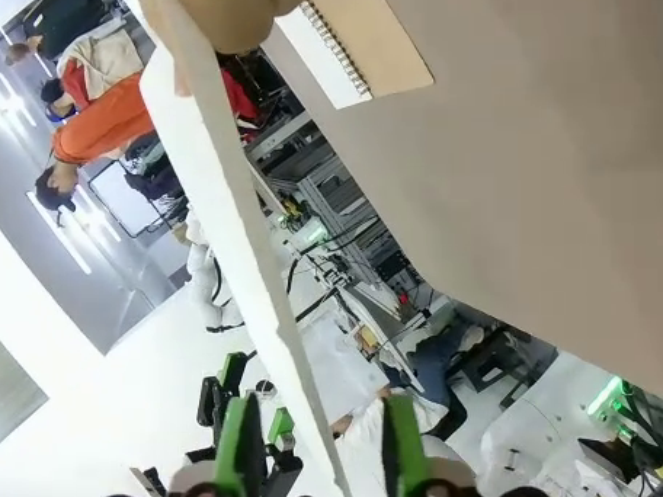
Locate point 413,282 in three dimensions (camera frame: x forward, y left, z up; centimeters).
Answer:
(321.7, -50.7, -20.8)

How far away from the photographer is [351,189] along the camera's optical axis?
8.258ft

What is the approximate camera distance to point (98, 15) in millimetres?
3807

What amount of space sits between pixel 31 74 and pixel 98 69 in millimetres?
2481

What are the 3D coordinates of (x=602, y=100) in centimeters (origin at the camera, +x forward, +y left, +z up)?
(26.8, -15.5, 8.7)

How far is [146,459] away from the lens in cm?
403.0

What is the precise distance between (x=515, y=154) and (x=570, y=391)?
20.86 inches

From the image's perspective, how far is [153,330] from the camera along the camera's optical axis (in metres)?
4.454

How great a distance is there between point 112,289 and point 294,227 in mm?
3304

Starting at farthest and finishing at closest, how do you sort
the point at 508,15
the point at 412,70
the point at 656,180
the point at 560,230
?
the point at 412,70, the point at 560,230, the point at 508,15, the point at 656,180

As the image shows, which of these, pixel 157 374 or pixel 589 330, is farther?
pixel 157 374

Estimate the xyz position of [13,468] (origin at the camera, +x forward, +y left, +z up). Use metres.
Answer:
(3.819, 2.861, -1.929)

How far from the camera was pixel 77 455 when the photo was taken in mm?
3957

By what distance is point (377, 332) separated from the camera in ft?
8.597

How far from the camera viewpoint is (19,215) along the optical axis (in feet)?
13.545

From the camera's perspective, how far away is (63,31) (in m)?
3.718

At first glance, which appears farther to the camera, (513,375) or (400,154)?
(513,375)

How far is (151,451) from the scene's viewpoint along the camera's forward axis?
4065mm

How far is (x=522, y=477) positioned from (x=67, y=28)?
4.476 m

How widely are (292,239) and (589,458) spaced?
2.015 metres

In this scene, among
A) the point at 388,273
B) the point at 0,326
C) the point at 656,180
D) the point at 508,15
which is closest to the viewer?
the point at 656,180

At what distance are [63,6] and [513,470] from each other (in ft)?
14.749

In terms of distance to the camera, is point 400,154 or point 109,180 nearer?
point 400,154
